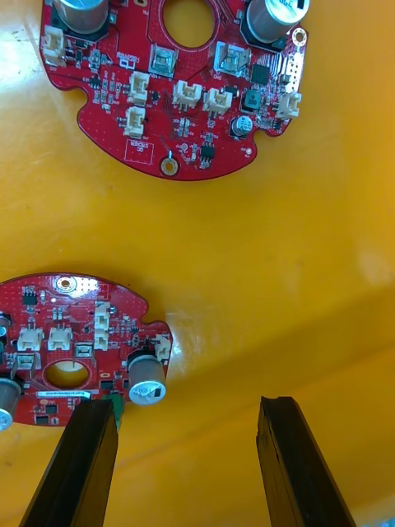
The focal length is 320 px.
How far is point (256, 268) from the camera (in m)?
0.16
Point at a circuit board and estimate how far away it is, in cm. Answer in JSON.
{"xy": [143, 97], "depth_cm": 10.3}
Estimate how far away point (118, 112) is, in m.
0.11
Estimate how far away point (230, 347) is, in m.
0.17
